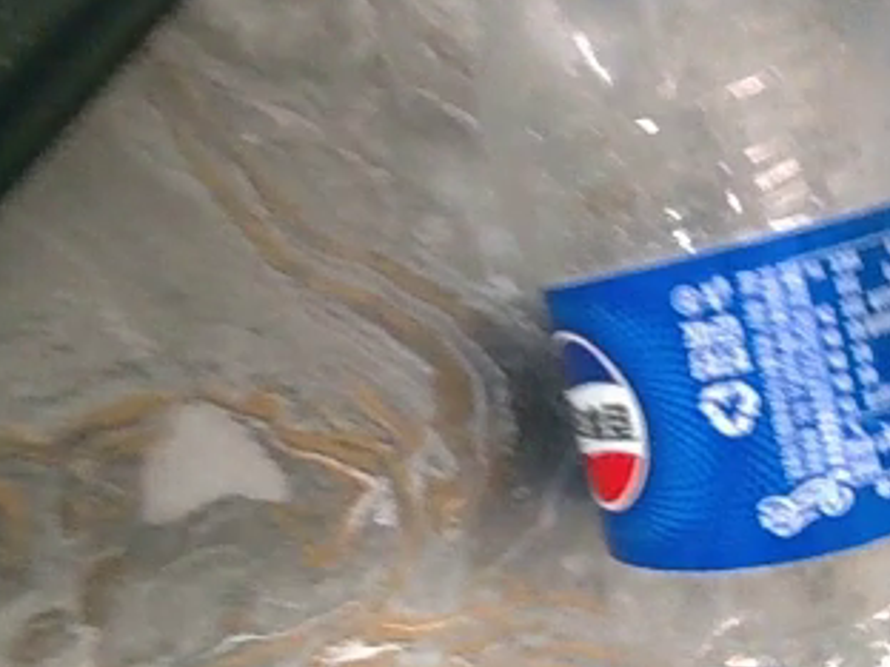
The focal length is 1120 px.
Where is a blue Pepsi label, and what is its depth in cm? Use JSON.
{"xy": [768, 397], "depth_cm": 14.2}
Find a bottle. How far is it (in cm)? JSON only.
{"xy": [691, 98], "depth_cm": 14.8}
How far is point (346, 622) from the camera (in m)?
0.17
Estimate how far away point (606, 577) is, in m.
0.19
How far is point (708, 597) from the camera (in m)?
0.15
